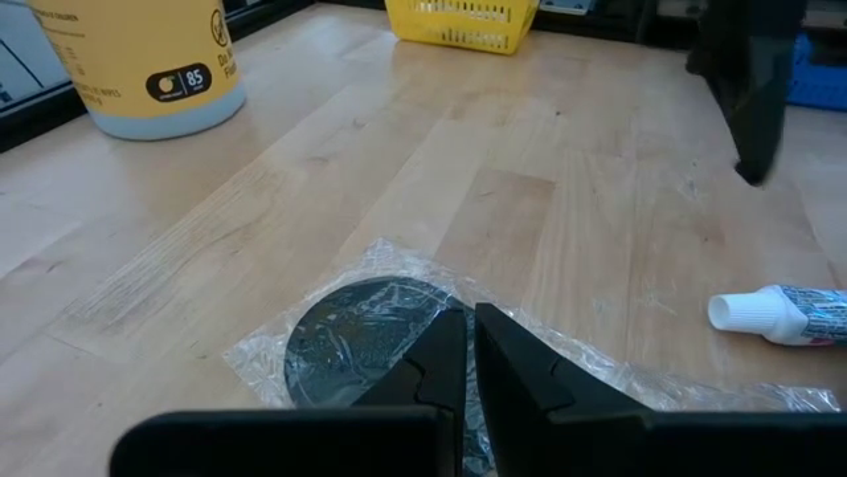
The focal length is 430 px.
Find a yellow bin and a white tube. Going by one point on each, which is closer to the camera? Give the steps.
Yellow bin: at (478, 25), depth ≈ 40.5 cm
White tube: at (796, 316), depth ≈ 16.8 cm
Compare the depths: 16.8 < 40.5
Closer: white tube
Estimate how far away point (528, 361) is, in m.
0.074
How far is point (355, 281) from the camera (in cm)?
20.4
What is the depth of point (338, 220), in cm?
23.7
